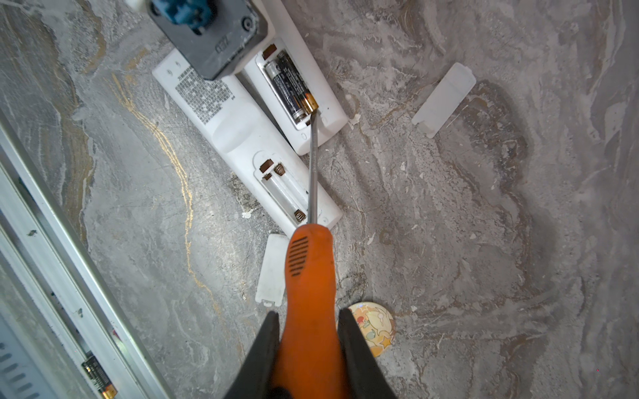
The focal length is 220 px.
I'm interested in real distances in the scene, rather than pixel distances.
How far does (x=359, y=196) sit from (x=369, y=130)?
0.056 metres

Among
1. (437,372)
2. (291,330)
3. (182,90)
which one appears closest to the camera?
(291,330)

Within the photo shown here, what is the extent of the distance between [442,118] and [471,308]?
0.580 ft

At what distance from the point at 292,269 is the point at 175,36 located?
0.092 meters

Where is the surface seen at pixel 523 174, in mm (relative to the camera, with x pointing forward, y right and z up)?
(209, 205, 19)

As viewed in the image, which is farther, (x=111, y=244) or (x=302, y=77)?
(x=111, y=244)

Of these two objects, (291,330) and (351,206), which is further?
(351,206)

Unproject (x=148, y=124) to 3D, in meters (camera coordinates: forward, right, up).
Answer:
(0.191, -0.133, 0.058)

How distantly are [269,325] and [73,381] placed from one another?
0.894ft

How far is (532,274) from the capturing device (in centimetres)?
22.1

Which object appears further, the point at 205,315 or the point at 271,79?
the point at 205,315

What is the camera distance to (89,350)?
0.214 m

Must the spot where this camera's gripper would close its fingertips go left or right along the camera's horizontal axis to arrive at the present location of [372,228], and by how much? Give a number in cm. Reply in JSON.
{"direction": "right", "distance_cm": 6.5}

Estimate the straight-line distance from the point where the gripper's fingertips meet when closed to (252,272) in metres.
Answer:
0.126

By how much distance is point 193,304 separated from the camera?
210 millimetres

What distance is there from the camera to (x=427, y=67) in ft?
0.638

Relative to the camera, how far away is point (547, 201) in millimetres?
213

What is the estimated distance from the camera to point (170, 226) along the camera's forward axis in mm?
201

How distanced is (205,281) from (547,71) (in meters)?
0.357

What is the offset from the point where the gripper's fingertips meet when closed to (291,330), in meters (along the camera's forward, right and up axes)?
(-0.022, -0.003, 0.010)

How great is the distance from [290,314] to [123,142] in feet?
0.676

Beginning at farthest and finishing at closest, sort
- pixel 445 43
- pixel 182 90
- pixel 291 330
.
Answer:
pixel 445 43, pixel 182 90, pixel 291 330

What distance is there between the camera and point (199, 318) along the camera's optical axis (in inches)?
8.35

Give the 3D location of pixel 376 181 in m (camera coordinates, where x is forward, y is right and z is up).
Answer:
(0.204, 0.065, 0.013)

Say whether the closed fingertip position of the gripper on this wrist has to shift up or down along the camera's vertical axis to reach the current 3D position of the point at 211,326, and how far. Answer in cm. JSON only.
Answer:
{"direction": "down", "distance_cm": 6.6}

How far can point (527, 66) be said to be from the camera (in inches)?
7.79

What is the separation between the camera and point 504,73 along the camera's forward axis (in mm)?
198
